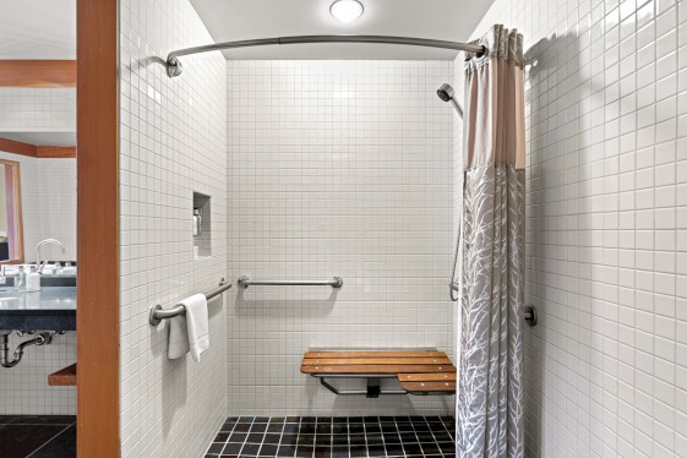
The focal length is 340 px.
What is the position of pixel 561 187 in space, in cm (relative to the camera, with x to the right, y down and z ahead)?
(78, -15, 121)

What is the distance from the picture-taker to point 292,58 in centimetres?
221

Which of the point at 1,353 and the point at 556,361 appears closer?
the point at 556,361

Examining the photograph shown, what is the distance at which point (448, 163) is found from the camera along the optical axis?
7.38 feet

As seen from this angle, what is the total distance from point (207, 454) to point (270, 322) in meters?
0.78

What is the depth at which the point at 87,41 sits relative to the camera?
1135 mm

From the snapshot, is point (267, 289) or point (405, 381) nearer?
point (405, 381)

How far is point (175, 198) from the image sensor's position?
1.53 metres

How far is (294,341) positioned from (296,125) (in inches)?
55.6

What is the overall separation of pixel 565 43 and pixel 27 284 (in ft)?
9.06

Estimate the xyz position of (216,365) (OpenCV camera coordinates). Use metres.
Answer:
(-0.77, 0.83, 2.03)

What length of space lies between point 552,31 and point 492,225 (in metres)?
0.75

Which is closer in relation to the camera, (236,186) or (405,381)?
(405,381)

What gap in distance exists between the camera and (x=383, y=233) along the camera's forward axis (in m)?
2.22

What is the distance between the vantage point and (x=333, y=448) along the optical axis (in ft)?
6.17

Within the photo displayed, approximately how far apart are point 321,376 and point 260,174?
1308 millimetres

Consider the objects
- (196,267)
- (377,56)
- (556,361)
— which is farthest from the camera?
(377,56)

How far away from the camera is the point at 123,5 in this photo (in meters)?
1.17

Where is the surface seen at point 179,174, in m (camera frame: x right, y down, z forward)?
(-0.76, -0.25, 1.57)

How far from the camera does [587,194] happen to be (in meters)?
1.09

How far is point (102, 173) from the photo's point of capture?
1.13 m

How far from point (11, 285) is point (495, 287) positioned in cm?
257

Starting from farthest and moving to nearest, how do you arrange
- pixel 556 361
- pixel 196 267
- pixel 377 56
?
pixel 377 56
pixel 196 267
pixel 556 361
